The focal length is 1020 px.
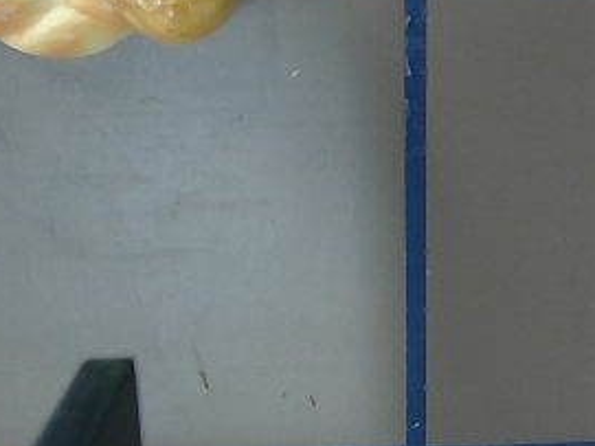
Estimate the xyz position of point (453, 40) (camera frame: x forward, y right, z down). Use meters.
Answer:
(0.431, 0.067, -0.079)

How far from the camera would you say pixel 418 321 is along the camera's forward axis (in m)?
0.472

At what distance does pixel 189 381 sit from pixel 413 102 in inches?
6.59

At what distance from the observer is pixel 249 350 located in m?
0.479

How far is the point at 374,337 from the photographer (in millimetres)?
475

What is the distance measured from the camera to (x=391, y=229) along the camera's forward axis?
18.06 inches

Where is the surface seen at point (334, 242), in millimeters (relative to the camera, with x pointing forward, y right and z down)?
(462, 17, 9)

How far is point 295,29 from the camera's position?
433 millimetres

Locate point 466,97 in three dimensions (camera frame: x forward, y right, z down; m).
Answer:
(0.439, 0.074, -0.055)

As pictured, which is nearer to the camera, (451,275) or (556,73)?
(556,73)

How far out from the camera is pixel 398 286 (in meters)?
0.467

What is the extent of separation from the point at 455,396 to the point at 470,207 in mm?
93

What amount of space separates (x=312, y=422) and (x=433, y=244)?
10.4 centimetres

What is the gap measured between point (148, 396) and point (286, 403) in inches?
2.54

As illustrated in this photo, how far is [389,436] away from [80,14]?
240 millimetres

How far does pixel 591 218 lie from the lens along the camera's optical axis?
0.453 metres

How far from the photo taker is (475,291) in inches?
18.34

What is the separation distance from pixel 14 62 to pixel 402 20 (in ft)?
0.553

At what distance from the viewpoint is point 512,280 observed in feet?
1.521
